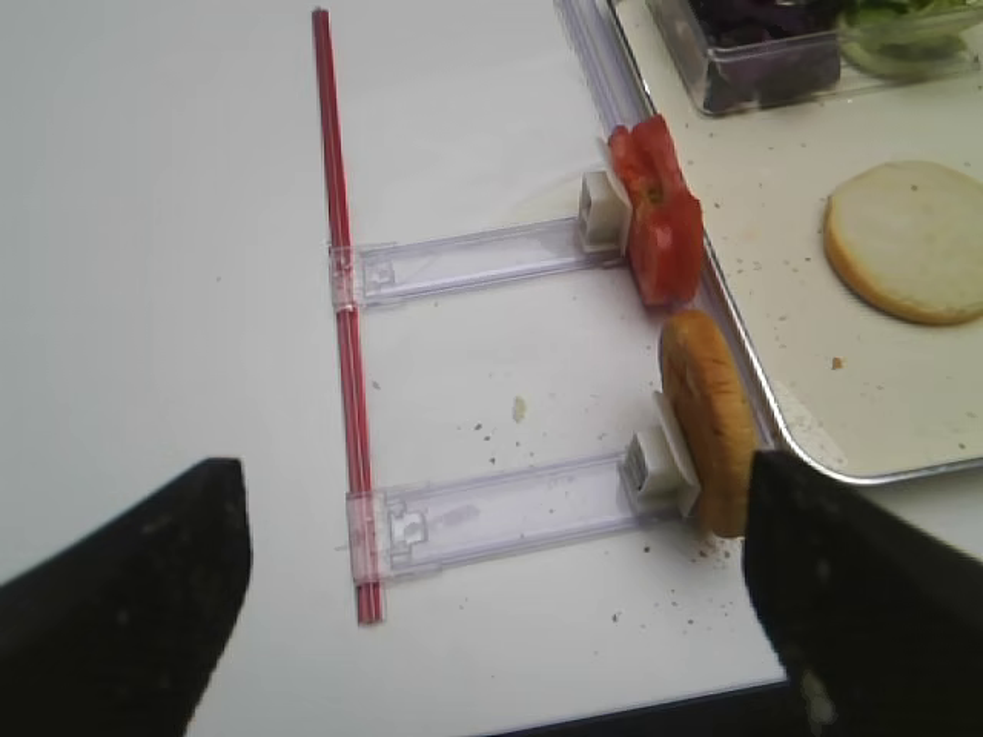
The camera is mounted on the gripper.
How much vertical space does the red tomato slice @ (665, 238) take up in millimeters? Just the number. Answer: 67
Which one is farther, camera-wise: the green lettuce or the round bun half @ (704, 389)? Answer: green lettuce
